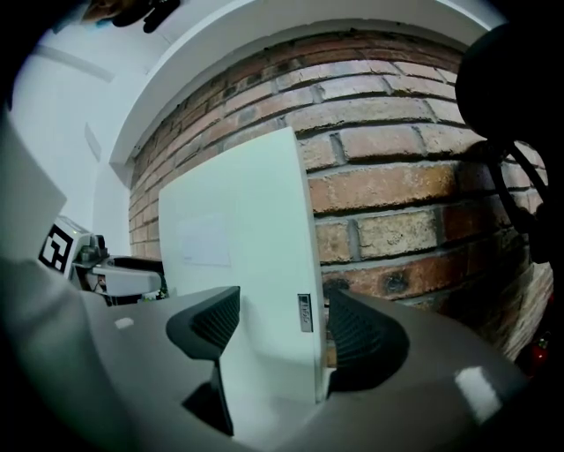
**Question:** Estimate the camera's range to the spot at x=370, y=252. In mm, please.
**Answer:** 137

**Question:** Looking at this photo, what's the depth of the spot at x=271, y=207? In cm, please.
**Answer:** 9.8

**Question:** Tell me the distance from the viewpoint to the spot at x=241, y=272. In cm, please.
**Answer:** 10.3

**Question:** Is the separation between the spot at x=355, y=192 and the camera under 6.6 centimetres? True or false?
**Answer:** False

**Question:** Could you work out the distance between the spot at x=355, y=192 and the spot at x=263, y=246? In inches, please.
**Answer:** 4.8

